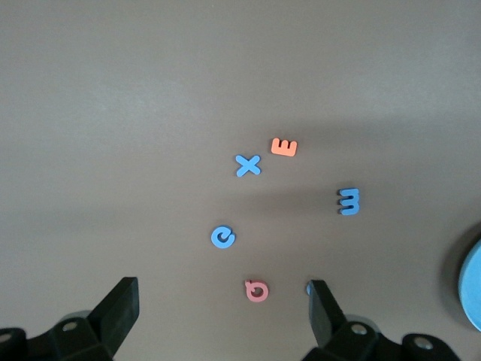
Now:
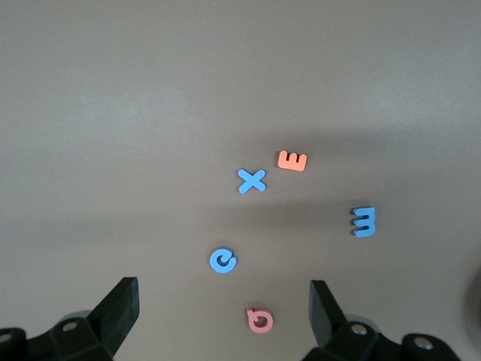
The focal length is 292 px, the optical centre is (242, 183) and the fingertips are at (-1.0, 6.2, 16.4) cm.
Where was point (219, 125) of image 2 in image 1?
[218, 116]
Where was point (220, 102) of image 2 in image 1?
[219, 95]
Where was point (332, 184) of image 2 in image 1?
[320, 168]
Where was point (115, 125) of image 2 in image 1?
[125, 116]
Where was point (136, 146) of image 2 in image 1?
[144, 135]
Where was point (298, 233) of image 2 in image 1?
[290, 212]
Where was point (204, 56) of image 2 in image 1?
[204, 54]
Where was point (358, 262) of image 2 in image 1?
[344, 238]
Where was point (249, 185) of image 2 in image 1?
[246, 169]
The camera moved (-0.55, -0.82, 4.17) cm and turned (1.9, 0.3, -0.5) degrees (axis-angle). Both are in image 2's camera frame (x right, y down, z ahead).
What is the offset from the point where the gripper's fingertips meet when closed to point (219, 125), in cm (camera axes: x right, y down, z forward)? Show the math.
In image 1: (218, 116)
Lens distortion: small
Without the rotation = (218, 116) rotated by (-1.9, -0.3, 0.5) degrees = (217, 126)
Disparity in x = 217 - 219 = -2 px, too small to triangulate
Estimated depth ≈ 34.4 cm
Right of the camera = (x - centre x) × depth / focal length = (219 - 242) × 34.4 / 292 = -2.7 cm
Down from the camera = (y - centre y) × depth / focal length = (125 - 183) × 34.4 / 292 = -6.8 cm
From the fingertips = (right, down, depth) - fingertips = (-2.7, -6.8, 34.4) - (-1.0, 6.2, 16.4) = (-1.7, -13.0, 18.0) cm
Would closing now pinch that exact spot? no
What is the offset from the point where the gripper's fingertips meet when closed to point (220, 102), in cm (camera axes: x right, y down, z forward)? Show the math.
In image 1: (219, 95)
Lens distortion: small
Without the rotation = (219, 95) rotated by (-1.9, -0.3, 0.5) degrees = (218, 105)
Disparity in y = 105 - 102 = 3 px, too small to triangulate
Estimated depth ≈ 33.9 cm
Right of the camera = (x - centre x) × depth / focal length = (220 - 242) × 33.9 / 292 = -2.6 cm
Down from the camera = (y - centre y) × depth / focal length = (102 - 183) × 33.9 / 292 = -9.4 cm
From the fingertips = (right, down, depth) - fingertips = (-2.6, -9.4, 33.9) - (-1.0, 6.2, 16.4) = (-1.6, -15.6, 17.5) cm
Would closing now pinch that exact spot? no
